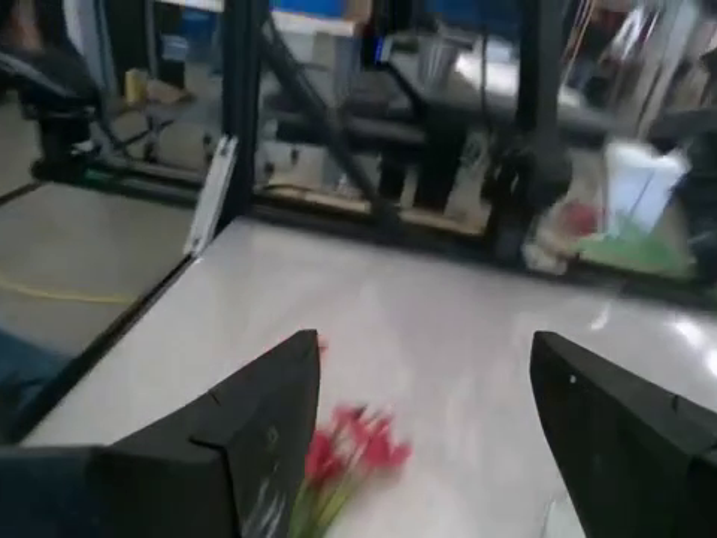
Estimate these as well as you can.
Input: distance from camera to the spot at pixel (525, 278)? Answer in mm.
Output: around 635 mm
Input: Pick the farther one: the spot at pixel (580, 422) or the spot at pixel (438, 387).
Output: the spot at pixel (438, 387)
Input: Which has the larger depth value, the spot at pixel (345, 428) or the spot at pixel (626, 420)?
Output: the spot at pixel (345, 428)
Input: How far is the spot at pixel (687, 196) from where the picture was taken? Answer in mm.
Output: around 352 mm
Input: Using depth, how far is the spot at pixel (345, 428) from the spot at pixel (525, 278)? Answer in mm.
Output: around 402 mm
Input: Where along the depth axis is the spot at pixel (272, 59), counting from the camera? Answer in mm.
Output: around 559 mm
